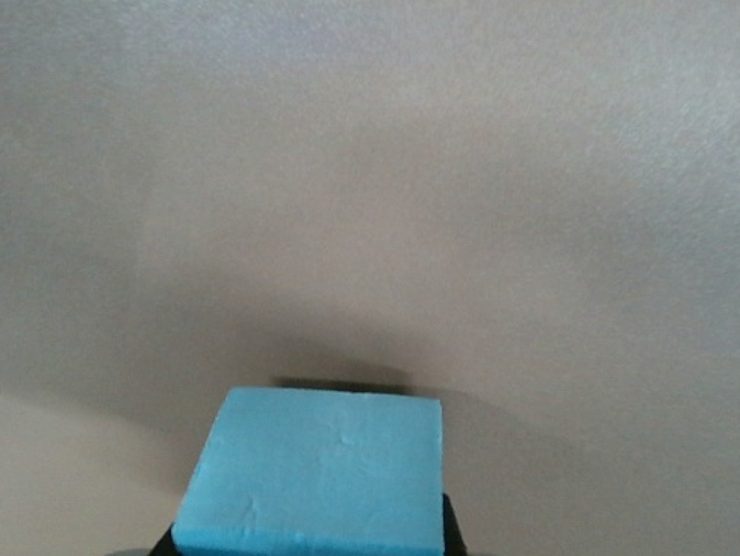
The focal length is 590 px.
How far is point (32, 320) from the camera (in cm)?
19.3
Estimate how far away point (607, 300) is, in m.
0.165
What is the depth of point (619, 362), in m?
0.171
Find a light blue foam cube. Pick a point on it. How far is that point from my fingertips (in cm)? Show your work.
Where the fingertips would meet: pixel (320, 540), depth ≈ 16.4 cm
Light blue foam cube: pixel (307, 531), depth ≈ 12.5 cm
Forward = object depth − fingertip depth = 12.5 − 16.4 = -3.9 cm
Right of the fingertips ≈ 0.0 cm
Down from the fingertips ≈ -1.7 cm
Distance = √(forward² + right² + down²) = √((-3.9)² + 0.0² + (-1.7)²) = 4.3 cm
